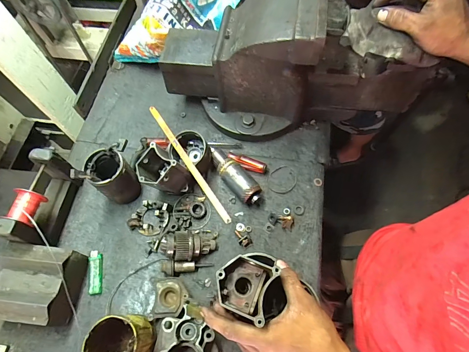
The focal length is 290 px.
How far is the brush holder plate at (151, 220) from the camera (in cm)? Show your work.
Opposite edges: (127, 220), (169, 220)
True size ≈ 8.5 cm
Size in the image = 169 - 127 = 42 px
Depth = focal length · true size / size in the image = 290 · 8.5 / 42 = 58.7 cm
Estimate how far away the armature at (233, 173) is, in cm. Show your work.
Opposite edges: (210, 149), (261, 200)
True size ≈ 15.0 cm
Size in the image = √((261 - 210)² + (200 - 149)²) = 72 px
Depth = focal length · true size / size in the image = 290 · 15.0 / 72 = 60.4 cm
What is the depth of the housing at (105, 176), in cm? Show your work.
Opposite edges: (69, 172), (125, 147)
True size ≈ 12.1 cm
Size in the image = √((125 - 69)² + (172 - 147)²) = 61 px
Depth = focal length · true size / size in the image = 290 · 12.1 / 61 = 57.5 cm
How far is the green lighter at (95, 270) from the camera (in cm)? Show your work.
Opposite edges: (95, 250), (95, 295)
True size ≈ 8.5 cm
Size in the image = 295 - 250 = 45 px
Depth = focal length · true size / size in the image = 290 · 8.5 / 45 = 54.8 cm
